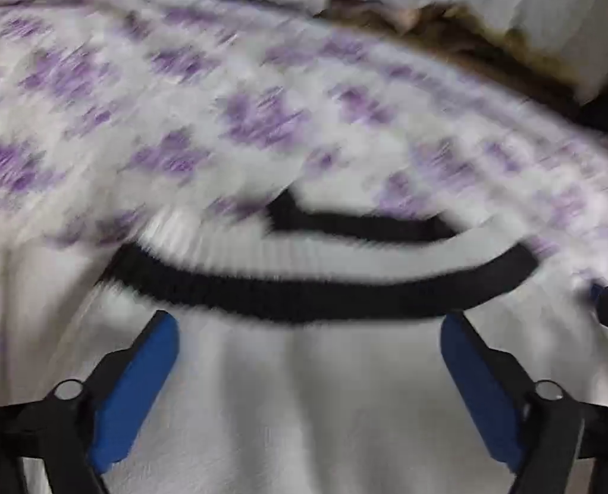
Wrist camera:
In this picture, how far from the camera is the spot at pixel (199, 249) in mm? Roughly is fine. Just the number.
157
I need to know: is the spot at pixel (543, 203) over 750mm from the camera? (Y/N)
N.
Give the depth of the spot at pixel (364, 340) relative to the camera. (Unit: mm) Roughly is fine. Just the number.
154
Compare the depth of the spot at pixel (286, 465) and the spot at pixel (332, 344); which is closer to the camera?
spot at pixel (286, 465)
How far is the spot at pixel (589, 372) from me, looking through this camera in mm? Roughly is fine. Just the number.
168
